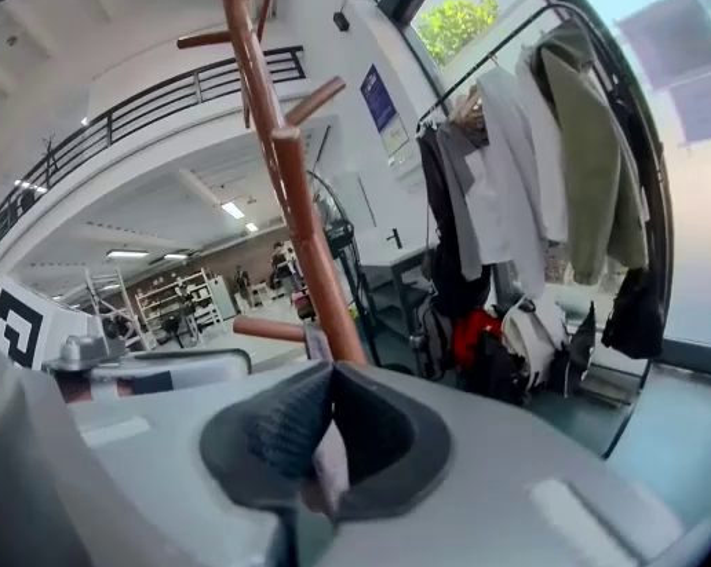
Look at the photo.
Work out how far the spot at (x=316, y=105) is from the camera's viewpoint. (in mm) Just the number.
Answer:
167
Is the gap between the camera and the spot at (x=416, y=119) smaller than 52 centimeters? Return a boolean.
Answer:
False
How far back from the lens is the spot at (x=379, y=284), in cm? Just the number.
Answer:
200.5
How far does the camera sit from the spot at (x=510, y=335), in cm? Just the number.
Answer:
74.1
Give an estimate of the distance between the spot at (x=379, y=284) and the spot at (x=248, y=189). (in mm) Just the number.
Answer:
2984
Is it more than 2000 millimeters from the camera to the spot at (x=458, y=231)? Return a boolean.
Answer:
False
